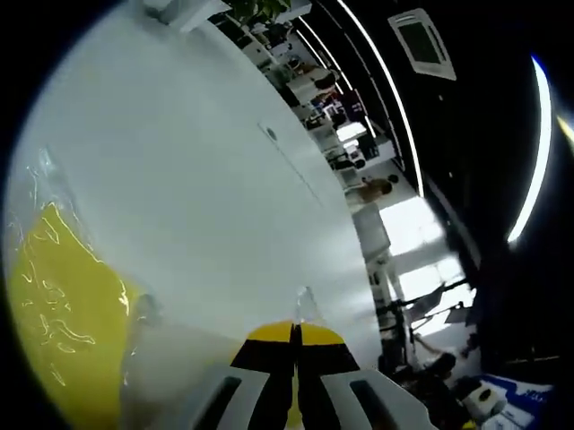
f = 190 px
range to the surface at (265, 313) = 7 in
the surface at (314, 164) camera depth = 27 in
more distant of the surface at (345, 337) / the surface at (215, 264) = The surface at (345, 337)
